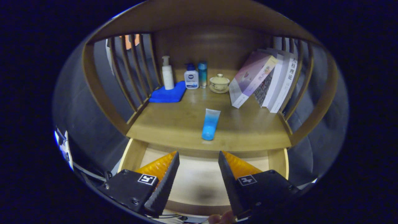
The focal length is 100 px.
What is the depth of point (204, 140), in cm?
24.4
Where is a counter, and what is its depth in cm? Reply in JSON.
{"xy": [174, 124], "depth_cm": 28.6}
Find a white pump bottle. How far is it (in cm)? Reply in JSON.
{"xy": [167, 75], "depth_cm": 39.5}
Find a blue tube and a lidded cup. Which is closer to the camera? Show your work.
Blue tube: pixel (210, 124), depth ≈ 25.0 cm
Lidded cup: pixel (219, 83), depth ≈ 36.7 cm
Comparison: 25.0 < 36.7
Closer: blue tube
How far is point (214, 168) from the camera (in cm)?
28.5
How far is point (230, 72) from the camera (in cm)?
39.8
